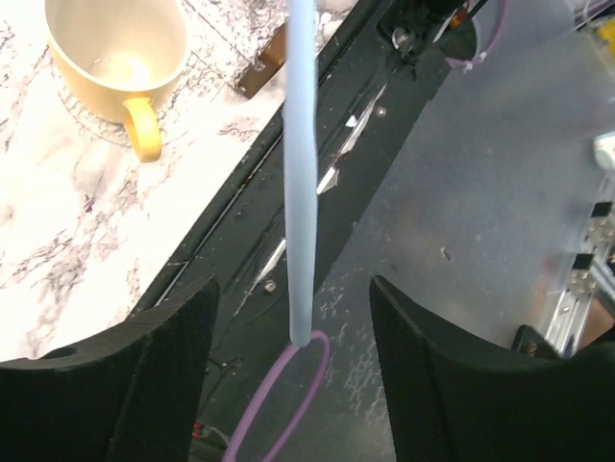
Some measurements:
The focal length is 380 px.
Robot, how far forward along the approach axis is the yellow mug from your fingertips (inches)?
8.8 inches

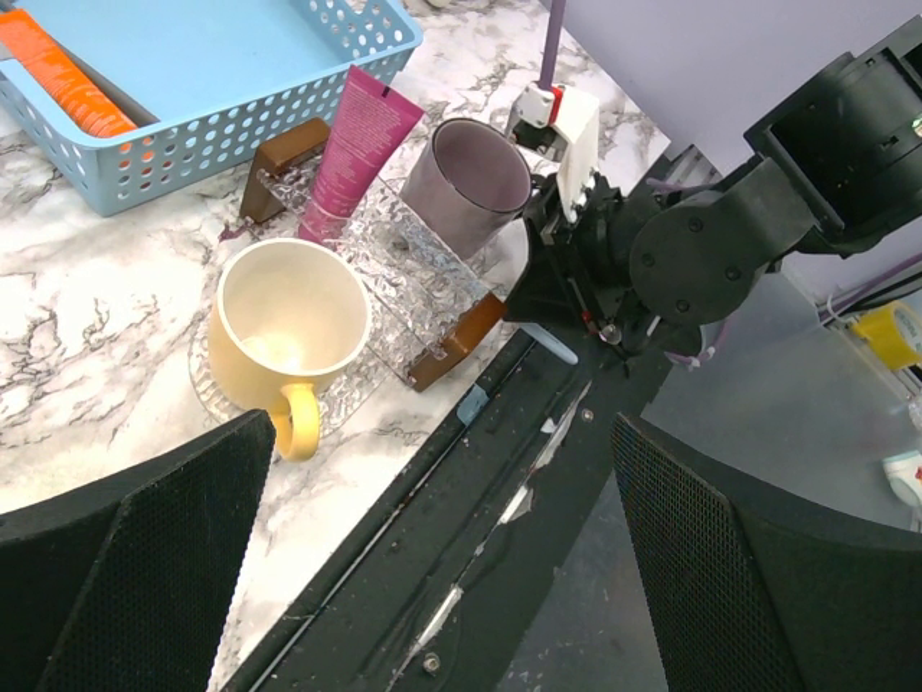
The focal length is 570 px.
Robot, how far forward along the approach axis is the orange tube from your fingertips (inches)?
10.7 inches

